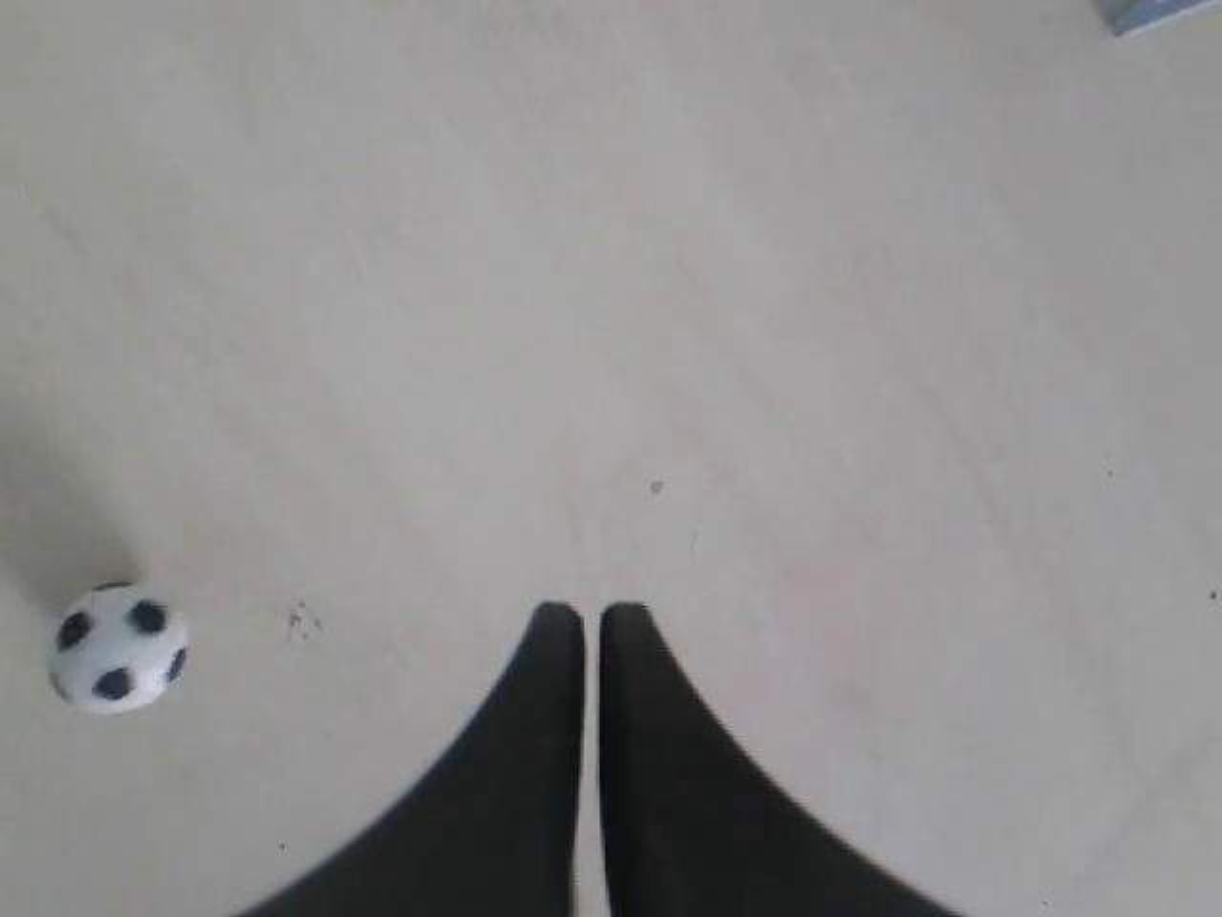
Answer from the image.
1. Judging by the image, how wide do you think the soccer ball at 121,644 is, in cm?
3.5 centimetres.
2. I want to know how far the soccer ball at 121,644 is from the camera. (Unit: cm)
28.2 centimetres.
